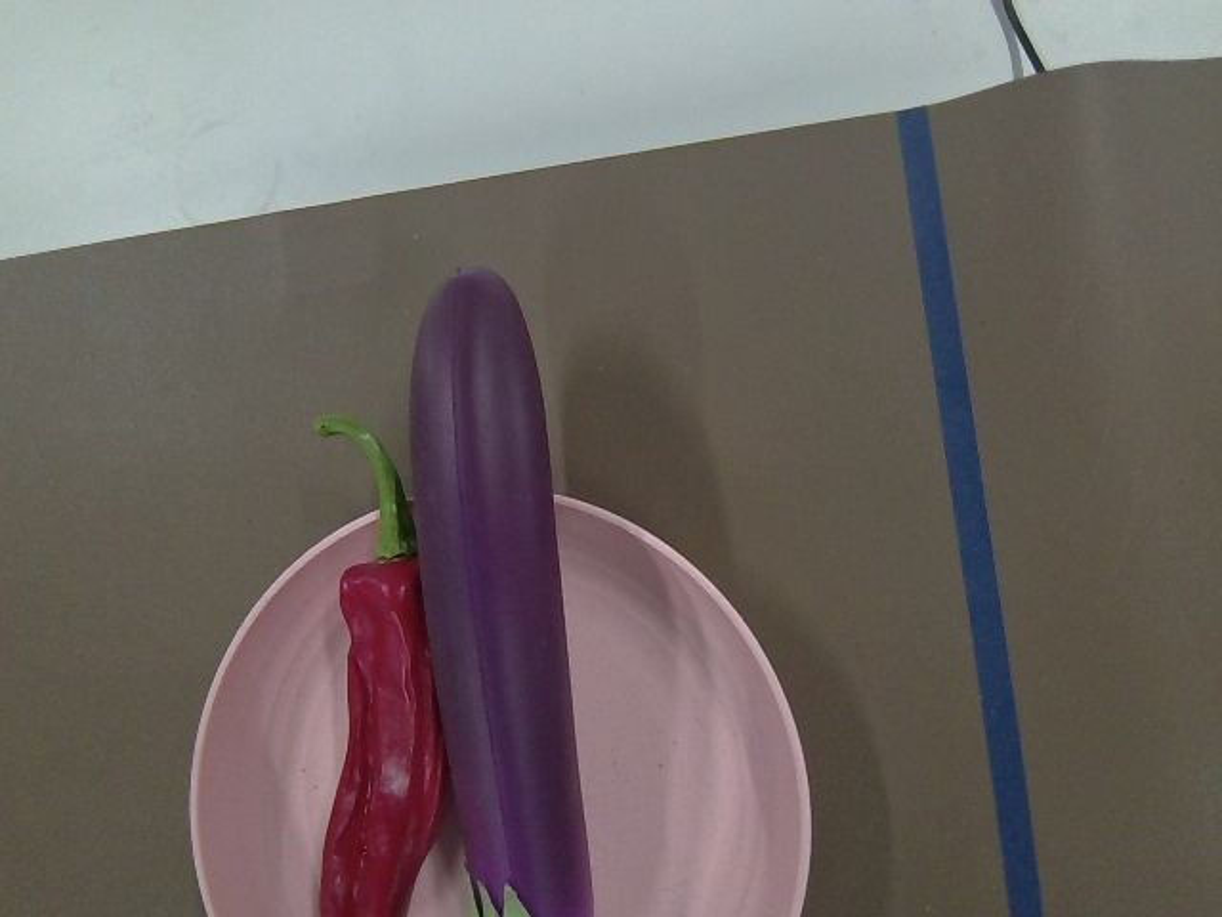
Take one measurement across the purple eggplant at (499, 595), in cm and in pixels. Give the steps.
Physical span ~ 3.9 cm
Edges: (425, 603), (560, 590)
Span in the image = sqrt((560 - 425)**2 + (603 - 590)**2) = 136 px
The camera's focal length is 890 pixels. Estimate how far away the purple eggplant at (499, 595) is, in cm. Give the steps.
Distance = focal length * physical span / span in the image = 890 * 3.9 / 136 = 25.5 cm
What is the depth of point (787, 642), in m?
0.297
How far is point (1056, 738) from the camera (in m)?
0.280
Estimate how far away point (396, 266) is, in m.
0.332
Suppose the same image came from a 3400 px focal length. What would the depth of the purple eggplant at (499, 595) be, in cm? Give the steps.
Distance = focal length * physical span / span in the image = 3400 * 3.9 / 136 = 97.5 cm
